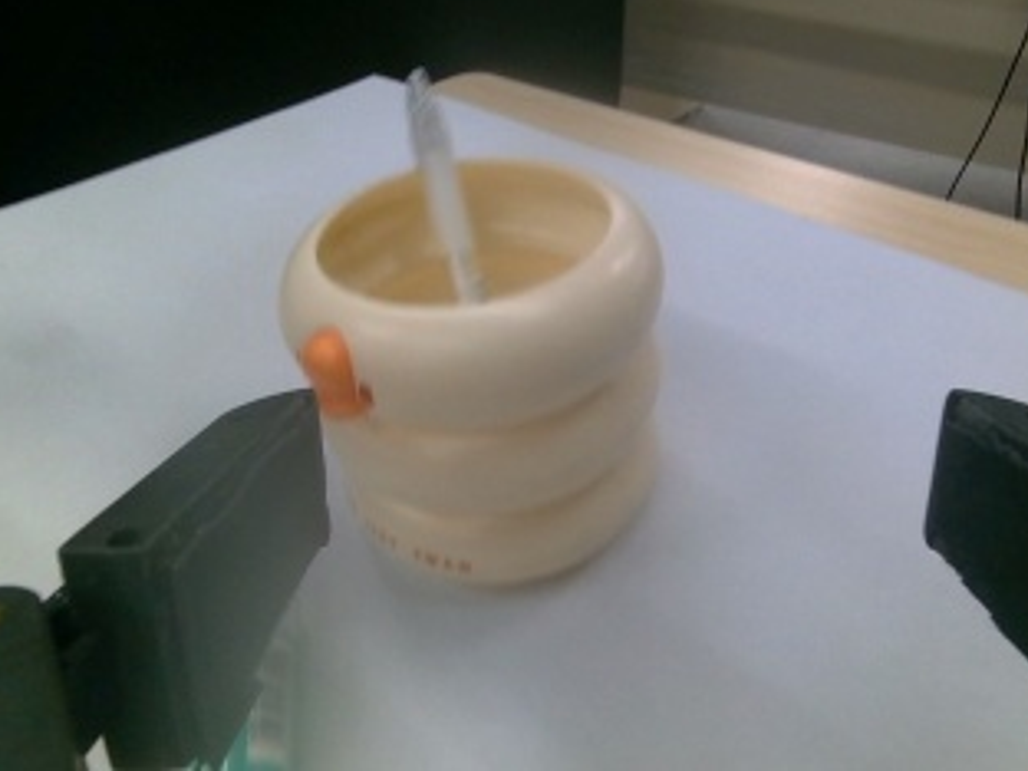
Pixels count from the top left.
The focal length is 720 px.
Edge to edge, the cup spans 93 mm.
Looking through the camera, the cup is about 164 mm away.
